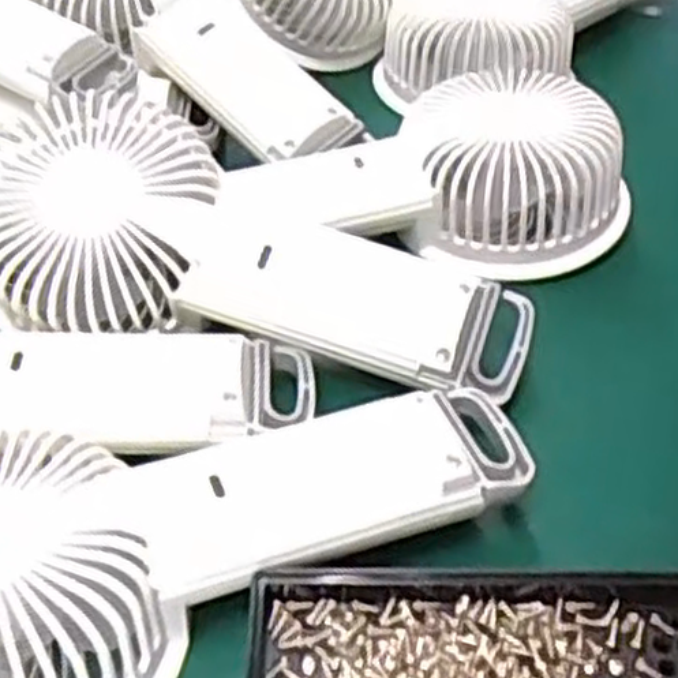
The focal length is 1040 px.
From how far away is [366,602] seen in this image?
0.862 feet

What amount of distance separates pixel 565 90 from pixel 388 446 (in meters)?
0.17

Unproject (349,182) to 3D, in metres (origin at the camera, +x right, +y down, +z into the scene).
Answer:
(0.004, -0.055, 0.366)

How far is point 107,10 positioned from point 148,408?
0.643ft

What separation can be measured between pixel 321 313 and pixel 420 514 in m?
0.08

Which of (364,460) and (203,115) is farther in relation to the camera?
(203,115)

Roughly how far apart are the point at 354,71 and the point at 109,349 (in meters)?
0.22

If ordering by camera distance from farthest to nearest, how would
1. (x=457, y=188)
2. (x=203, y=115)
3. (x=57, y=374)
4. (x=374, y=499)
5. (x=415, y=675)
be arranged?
(x=203, y=115), (x=457, y=188), (x=57, y=374), (x=374, y=499), (x=415, y=675)

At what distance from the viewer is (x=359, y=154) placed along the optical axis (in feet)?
1.23

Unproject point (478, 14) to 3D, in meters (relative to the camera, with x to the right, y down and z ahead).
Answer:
(0.059, -0.138, 0.439)

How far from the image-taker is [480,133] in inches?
14.47

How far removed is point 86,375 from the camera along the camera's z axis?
30.3 centimetres

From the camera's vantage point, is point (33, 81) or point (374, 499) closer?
point (374, 499)

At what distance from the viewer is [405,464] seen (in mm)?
277

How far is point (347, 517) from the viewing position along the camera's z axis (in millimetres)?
267

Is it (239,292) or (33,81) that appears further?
(33,81)

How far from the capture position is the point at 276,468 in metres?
0.28

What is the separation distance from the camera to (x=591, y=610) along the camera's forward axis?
0.851ft

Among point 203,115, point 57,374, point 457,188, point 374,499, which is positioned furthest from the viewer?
point 203,115

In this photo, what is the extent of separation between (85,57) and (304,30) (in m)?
0.11

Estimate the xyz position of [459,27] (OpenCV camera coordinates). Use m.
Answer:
(0.051, -0.133, 0.439)

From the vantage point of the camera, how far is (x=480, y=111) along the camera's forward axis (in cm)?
37.5
